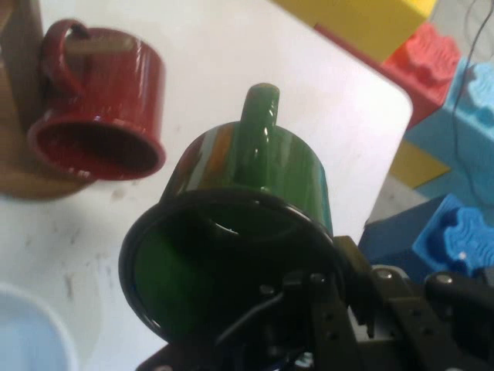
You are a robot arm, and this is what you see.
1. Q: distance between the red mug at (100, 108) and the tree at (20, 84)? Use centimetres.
Approximately 6.1 centimetres.
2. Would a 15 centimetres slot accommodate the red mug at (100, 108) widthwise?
Yes.
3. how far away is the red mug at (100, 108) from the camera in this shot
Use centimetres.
Approximately 31.7 centimetres.
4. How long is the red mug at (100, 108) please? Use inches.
Approximately 4.7 inches.
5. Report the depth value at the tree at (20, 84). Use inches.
Approximately 12.8 inches.
